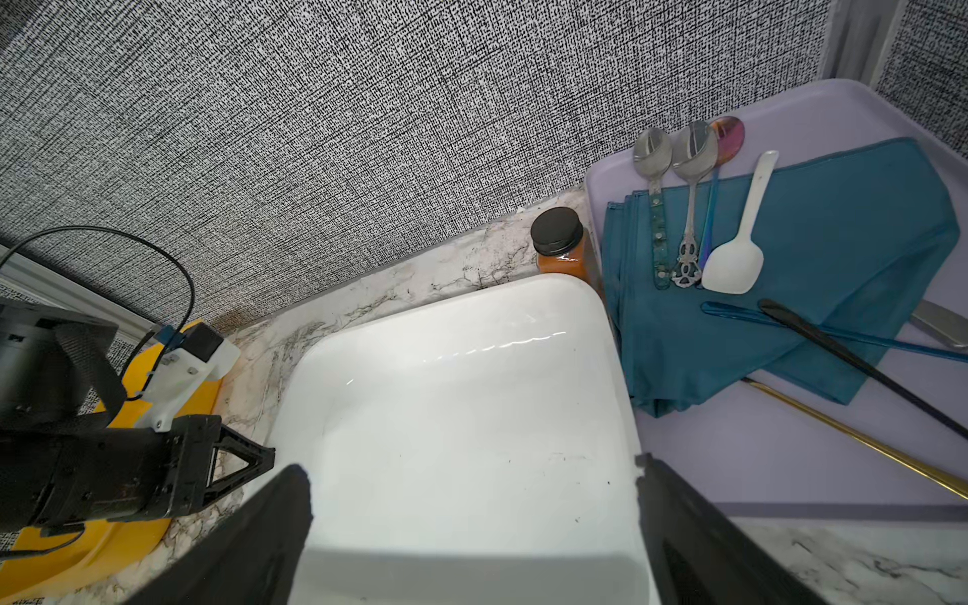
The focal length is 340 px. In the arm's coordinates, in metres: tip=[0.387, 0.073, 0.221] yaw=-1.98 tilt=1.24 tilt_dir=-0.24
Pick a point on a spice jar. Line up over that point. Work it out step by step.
Spice jar: at (559, 234)
Spot straight below the gripper: (605, 569)
Offset right in the image ≈ 0.032 m, ignoring height (the point only appears left of the landing spot because of the viewpoint)
Offset up in the image ≈ 0.202 m
Image right, in the arm's axes = (cos(yaw), sin(yaw)) = (cos(-1.98), sin(-1.98)) = (-0.398, -0.917)
Image up, in the arm's axes = (-sin(yaw), cos(yaw)) = (0.917, -0.398)
Move = offset right * image right + offset up * image up = 0.032 * (-0.398, -0.917) + 0.202 * (0.917, -0.398) = (0.172, -0.110) m
New position = tip + move = (0.387, 0.073) + (0.172, -0.110) = (0.559, -0.037) m
Distance to move = sqrt(0.172^2 + (-0.110)^2) = 0.204 m
Lined up before the move (within 0.02 m)? 0.204 >= 0.02, so no
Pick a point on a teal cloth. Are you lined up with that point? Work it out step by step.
Teal cloth: at (855, 234)
Spot straight below the gripper: (605, 569)
Offset right in the image ≈ 0.244 m
Offset up in the image ≈ 0.189 m
Image right, in the arm's axes = (cos(yaw), sin(yaw)) = (cos(-1.98), sin(-1.98)) = (-0.398, -0.917)
Image up, in the arm's axes = (-sin(yaw), cos(yaw)) = (0.917, -0.398)
Move = offset right * image right + offset up * image up = 0.244 * (-0.398, -0.917) + 0.189 * (0.917, -0.398) = (0.076, -0.299) m
New position = tip + move = (0.387, 0.073) + (0.076, -0.299) = (0.463, -0.226) m
Distance to move = sqrt(0.076^2 + (-0.299)^2) = 0.309 m
Lined up (within 0.02 m)? 0.309 >= 0.02, so no
